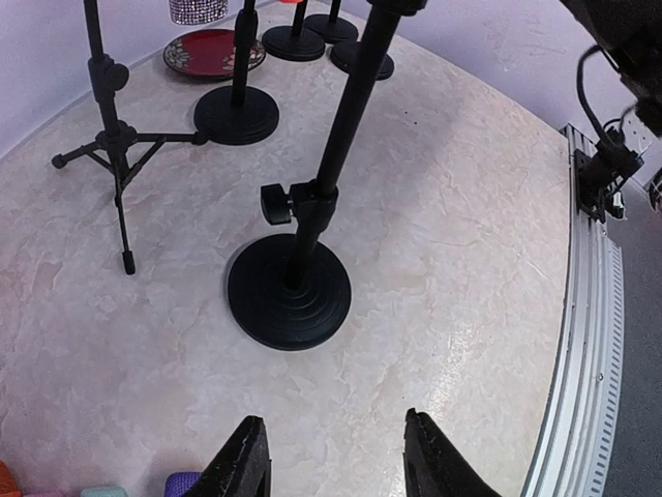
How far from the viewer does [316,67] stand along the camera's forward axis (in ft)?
1.789

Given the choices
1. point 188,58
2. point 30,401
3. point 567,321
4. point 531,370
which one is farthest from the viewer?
point 188,58

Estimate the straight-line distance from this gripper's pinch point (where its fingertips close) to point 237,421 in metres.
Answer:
0.206

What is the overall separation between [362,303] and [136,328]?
0.210 metres

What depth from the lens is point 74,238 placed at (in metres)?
0.305

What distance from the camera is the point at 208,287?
0.318 meters

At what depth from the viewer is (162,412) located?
25.2 cm

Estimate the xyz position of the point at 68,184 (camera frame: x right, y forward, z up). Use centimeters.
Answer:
(-29.6, 33.3, 7.2)

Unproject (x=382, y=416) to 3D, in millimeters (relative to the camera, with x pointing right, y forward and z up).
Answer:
(43, 293, -145)

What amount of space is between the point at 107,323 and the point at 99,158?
17.4 centimetres

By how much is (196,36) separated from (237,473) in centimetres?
63.1

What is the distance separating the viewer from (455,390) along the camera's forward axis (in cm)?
32.0

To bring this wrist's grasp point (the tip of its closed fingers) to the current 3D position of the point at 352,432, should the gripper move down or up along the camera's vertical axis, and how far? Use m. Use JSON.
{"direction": "down", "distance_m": 0.103}

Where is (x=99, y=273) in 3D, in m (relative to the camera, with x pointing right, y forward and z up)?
(-0.218, 0.295, -0.023)

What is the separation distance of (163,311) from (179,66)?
0.369 meters

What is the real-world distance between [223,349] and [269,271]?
8.0 centimetres

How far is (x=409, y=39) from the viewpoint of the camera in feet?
2.490

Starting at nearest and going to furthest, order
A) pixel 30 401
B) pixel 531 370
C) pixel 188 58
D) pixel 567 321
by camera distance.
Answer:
pixel 30 401 < pixel 531 370 < pixel 567 321 < pixel 188 58

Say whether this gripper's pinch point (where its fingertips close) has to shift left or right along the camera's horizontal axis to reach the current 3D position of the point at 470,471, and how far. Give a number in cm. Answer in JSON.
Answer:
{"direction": "right", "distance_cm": 2.7}

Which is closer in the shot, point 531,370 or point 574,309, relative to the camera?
point 531,370

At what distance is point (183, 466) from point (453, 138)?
54.5 cm

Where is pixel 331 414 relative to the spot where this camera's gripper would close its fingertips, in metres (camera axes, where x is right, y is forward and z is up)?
(-0.002, 0.191, -0.088)

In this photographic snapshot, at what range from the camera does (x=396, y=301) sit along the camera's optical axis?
356 millimetres

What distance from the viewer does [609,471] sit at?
0.964 feet

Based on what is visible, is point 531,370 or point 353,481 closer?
point 353,481

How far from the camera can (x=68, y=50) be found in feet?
1.152

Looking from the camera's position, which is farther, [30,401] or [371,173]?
[371,173]
